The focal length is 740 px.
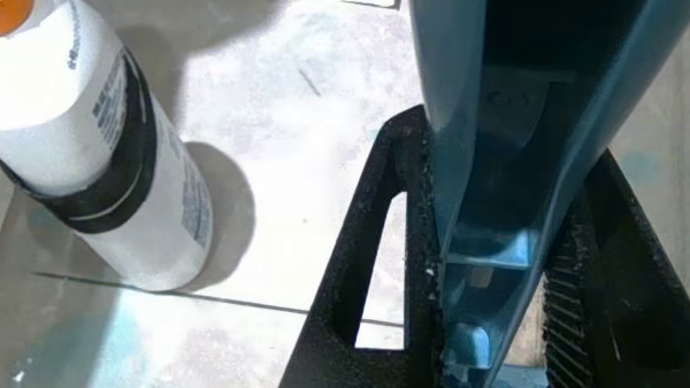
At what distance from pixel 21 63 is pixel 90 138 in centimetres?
4.3

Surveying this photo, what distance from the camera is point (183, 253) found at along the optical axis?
0.443m

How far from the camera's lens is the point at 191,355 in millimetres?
470

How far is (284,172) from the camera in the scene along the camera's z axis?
51.2 centimetres

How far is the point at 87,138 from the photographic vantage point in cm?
31.0

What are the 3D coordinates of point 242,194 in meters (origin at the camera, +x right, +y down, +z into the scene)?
(-0.067, 0.000, 0.506)

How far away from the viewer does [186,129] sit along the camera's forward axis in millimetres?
522

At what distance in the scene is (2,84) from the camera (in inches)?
11.00

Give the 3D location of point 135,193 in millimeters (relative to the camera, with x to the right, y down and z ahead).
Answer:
(-98, -1, 359)

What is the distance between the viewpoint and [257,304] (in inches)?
18.97

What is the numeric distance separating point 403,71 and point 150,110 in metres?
0.229

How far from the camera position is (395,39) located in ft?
1.807

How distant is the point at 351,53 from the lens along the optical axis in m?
0.546

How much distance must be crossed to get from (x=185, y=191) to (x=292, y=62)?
0.517ft

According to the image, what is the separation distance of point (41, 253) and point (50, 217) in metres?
0.024

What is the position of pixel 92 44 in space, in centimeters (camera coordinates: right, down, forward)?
(-9.8, -5.9, 29.9)

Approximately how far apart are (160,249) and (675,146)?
350mm

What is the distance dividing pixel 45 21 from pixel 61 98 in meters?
0.029
